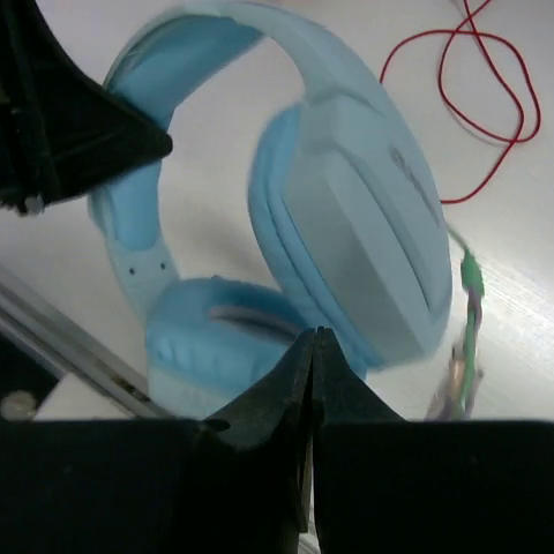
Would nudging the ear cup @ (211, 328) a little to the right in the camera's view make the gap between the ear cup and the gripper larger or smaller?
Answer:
smaller
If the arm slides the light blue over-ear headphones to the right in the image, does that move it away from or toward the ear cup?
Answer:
away from
